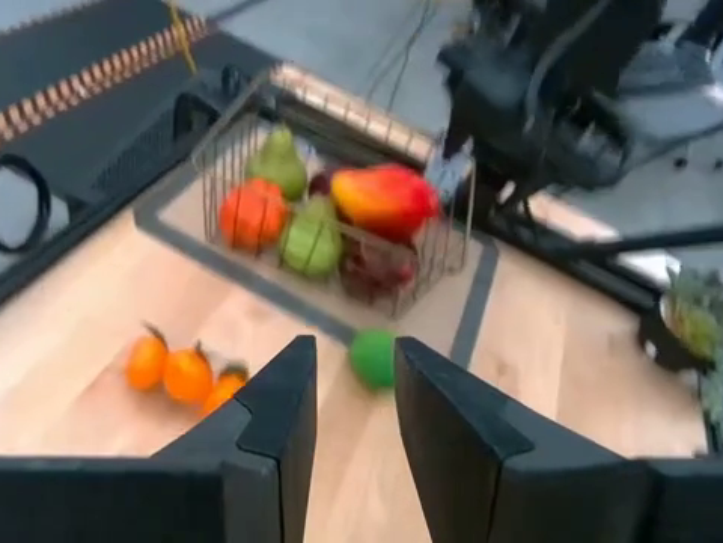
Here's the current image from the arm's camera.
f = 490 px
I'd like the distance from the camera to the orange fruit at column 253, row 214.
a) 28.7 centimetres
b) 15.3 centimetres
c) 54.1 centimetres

c) 54.1 centimetres

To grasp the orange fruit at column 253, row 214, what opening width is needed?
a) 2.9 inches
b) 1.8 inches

a) 2.9 inches

